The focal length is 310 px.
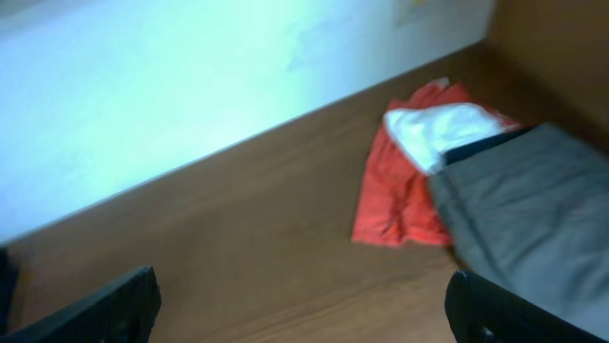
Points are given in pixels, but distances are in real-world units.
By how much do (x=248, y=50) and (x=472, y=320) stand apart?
57.7cm

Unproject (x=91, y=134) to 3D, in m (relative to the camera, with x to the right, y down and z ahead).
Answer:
(-0.406, -0.069, 0.592)

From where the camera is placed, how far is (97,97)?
0.543 meters

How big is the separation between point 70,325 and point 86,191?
77.1 centimetres

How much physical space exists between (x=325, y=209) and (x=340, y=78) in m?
0.306

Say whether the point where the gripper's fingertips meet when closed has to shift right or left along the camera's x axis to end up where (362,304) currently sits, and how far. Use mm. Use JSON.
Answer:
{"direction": "right", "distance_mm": 93}

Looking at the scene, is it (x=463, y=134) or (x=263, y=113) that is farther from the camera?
(x=263, y=113)

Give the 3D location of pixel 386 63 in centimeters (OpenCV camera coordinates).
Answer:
(19.7, -24.7, 71.2)

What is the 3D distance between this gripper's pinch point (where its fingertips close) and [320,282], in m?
0.441

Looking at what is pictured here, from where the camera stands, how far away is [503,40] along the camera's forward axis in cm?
69.2

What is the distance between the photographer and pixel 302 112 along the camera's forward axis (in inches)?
29.04

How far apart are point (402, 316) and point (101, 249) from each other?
0.618 metres

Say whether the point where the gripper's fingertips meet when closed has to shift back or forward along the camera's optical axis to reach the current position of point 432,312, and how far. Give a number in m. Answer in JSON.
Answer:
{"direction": "forward", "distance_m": 0.350}

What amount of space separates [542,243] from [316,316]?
345mm

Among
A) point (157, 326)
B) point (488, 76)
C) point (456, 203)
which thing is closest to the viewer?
point (456, 203)

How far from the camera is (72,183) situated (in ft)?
2.168

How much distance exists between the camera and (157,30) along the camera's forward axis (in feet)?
1.630

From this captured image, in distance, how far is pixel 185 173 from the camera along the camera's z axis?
725 millimetres

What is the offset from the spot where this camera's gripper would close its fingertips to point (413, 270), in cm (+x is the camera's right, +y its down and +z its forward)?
(17.6, 12.2, 39.0)

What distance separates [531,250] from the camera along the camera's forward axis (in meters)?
0.430

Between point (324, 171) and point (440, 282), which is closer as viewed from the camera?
point (440, 282)

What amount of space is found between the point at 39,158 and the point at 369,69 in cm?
70.6

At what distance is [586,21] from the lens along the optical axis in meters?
0.508

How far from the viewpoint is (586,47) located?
523 mm

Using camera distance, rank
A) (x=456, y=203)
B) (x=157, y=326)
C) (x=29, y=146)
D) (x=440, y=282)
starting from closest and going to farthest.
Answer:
(x=440, y=282)
(x=456, y=203)
(x=157, y=326)
(x=29, y=146)

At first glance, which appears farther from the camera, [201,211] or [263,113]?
[263,113]

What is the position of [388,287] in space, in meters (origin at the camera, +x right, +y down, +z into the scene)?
(0.135, 0.182, 0.478)
